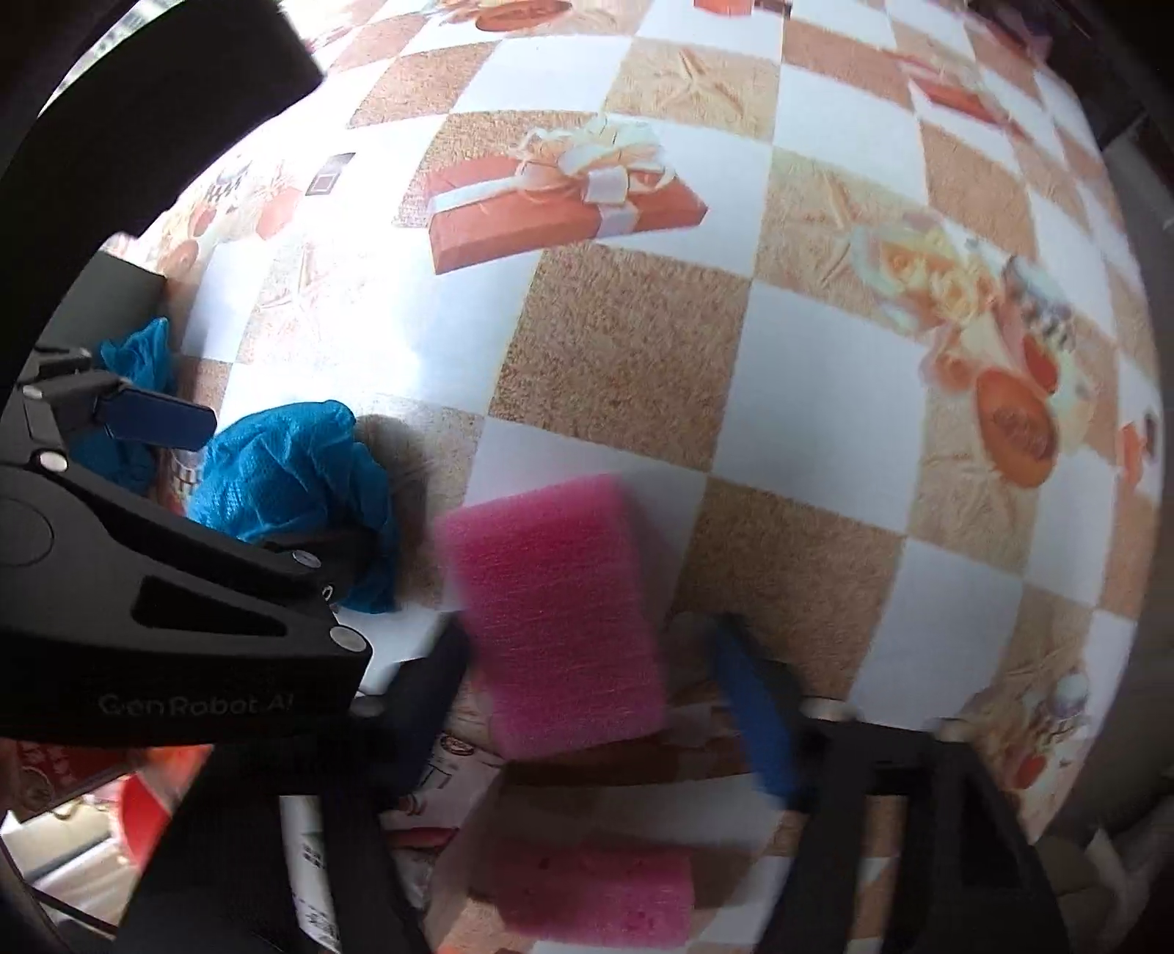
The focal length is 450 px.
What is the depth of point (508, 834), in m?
0.13
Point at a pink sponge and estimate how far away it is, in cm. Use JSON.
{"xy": [544, 564], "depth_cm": 10.9}
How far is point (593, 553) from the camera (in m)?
0.11
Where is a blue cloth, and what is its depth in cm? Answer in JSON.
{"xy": [291, 468], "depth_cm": 10.4}
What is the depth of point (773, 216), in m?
0.12
